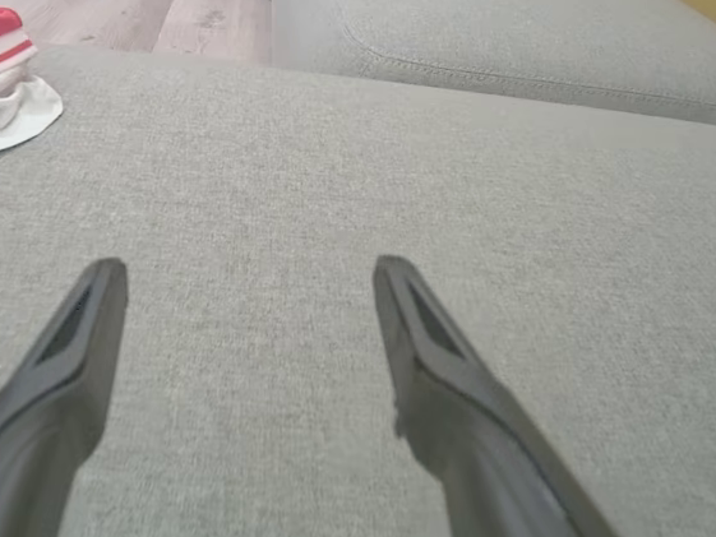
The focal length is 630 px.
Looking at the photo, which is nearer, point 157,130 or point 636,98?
point 157,130

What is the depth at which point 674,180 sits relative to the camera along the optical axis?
37.7cm

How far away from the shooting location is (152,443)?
181 millimetres

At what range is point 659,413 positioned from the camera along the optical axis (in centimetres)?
23.5

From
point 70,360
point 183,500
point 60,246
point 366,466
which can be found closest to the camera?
point 70,360

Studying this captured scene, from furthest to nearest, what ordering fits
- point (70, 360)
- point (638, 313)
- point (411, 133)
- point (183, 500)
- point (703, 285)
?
point (411, 133) > point (703, 285) > point (638, 313) > point (183, 500) > point (70, 360)

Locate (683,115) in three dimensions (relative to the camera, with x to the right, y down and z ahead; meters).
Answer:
(0.321, -0.155, 0.671)

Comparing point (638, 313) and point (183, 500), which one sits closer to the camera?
point (183, 500)

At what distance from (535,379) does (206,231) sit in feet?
0.444

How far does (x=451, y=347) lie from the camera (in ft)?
0.294

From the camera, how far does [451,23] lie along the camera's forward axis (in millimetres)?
640

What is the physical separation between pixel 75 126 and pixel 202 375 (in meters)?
0.170

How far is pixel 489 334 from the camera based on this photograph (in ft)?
0.802

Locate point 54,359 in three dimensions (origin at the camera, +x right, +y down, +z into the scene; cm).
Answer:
(-3.9, 1.2, 7.7)

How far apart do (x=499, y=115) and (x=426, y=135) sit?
0.078 m

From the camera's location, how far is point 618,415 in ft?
0.757

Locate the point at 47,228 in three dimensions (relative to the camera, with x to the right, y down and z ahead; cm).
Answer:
(-12.4, -1.5, 23.3)

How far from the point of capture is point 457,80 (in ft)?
1.992

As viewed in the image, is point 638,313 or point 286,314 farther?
point 638,313

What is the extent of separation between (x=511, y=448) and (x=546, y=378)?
0.169m

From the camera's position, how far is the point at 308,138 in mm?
332

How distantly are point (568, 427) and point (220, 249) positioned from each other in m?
0.138

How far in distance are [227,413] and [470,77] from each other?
1.622 ft
